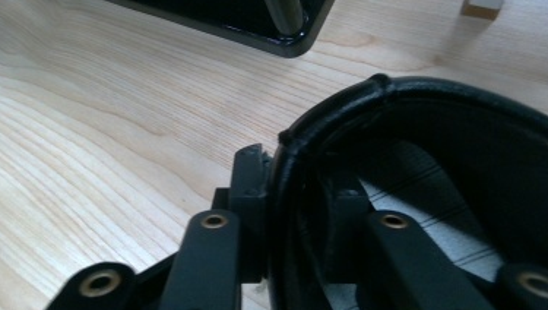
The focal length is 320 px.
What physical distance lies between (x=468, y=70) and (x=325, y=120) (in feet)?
0.364

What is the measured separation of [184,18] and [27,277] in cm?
18.5

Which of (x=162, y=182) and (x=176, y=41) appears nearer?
(x=162, y=182)

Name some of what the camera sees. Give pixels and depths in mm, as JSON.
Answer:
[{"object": "shoe", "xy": [462, 126], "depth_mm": 91}]

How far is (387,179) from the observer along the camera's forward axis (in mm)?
138

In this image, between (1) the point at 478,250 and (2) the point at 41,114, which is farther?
(2) the point at 41,114

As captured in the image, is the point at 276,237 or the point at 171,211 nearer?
the point at 276,237

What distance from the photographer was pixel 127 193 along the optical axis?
0.181m

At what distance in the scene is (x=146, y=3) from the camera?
20.0 cm

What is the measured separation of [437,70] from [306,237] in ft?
0.381

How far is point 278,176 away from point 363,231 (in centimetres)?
2.4

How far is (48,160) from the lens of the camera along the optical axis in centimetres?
20.2

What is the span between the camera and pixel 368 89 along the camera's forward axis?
0.077 metres

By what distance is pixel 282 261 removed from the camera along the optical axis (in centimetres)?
8.0

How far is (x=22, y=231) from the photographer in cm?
19.4

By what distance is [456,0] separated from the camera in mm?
160

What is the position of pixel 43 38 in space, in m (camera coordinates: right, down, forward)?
(-0.175, -0.088, 0.231)

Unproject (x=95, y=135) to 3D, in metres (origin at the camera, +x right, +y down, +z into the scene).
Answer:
(-0.114, -0.013, 0.197)
